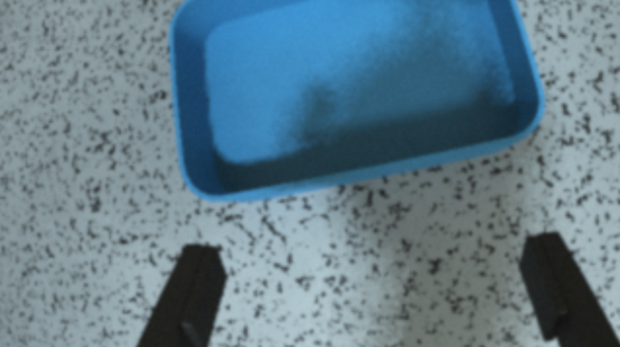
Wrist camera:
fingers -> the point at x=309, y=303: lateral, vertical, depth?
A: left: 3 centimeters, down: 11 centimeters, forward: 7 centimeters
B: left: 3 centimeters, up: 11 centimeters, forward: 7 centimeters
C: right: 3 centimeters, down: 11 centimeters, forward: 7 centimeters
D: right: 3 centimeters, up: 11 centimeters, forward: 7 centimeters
A
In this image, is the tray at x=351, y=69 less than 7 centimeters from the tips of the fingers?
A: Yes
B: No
B
